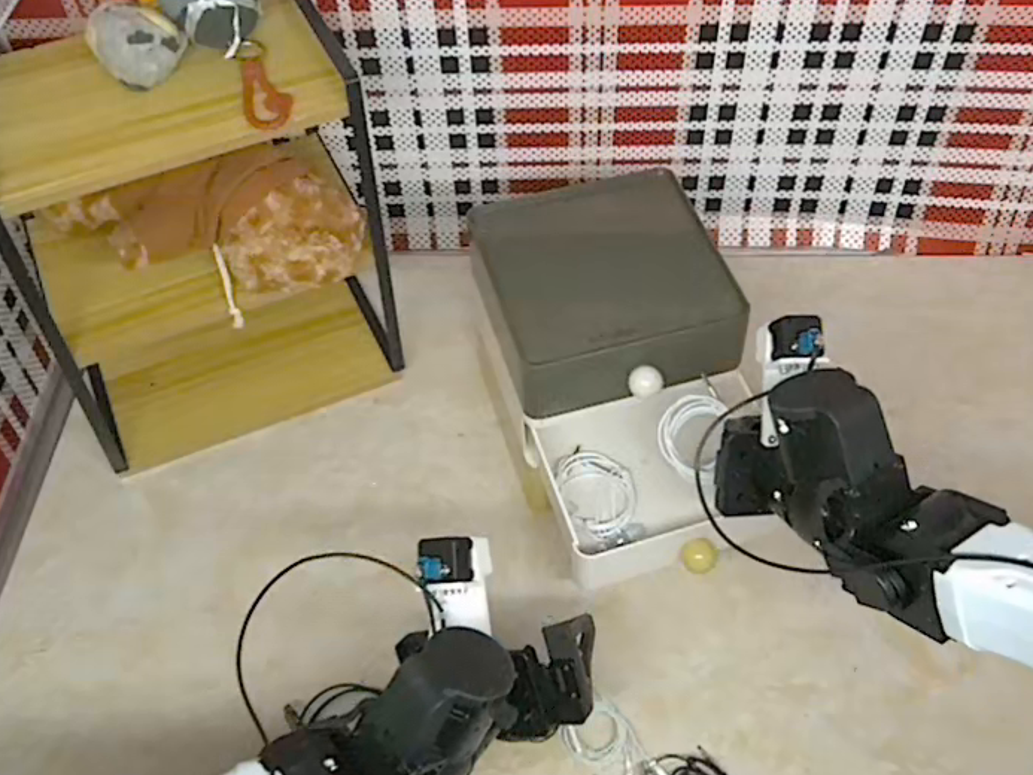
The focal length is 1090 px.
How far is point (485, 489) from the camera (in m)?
1.058
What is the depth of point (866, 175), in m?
1.216
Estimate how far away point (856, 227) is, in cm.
127.6
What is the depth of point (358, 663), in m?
0.943
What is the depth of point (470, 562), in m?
0.758
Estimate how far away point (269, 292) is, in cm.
96.3
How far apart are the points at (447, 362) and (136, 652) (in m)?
0.410
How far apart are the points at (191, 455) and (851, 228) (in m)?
0.777
